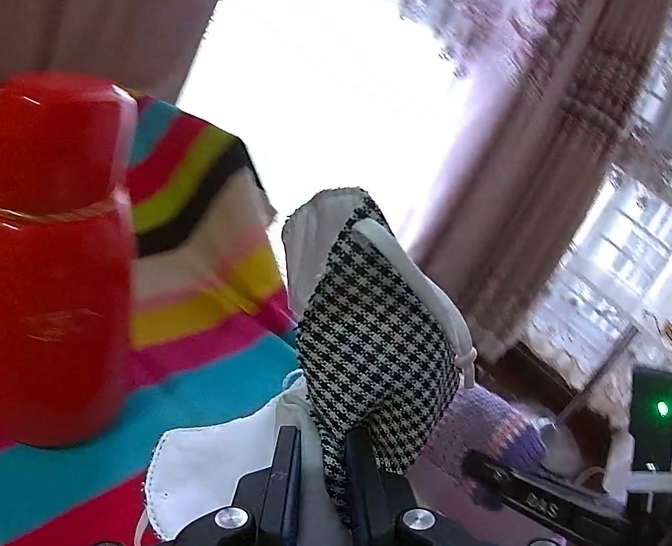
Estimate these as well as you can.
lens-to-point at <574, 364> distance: 1828 mm.
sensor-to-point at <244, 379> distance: 365 mm.
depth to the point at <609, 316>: 1689 mm.
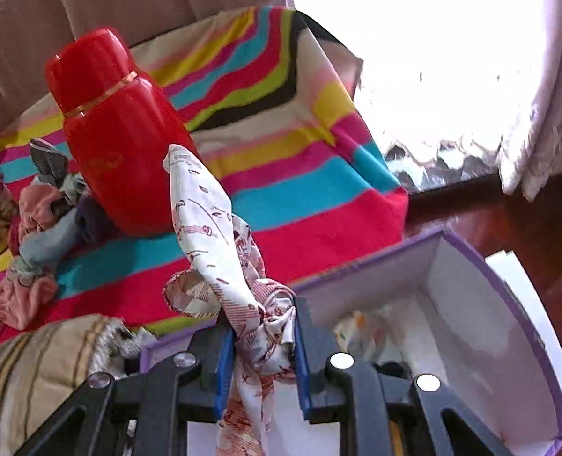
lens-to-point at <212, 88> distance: 519 mm.
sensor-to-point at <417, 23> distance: 603 mm.
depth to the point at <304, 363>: 79 mm.
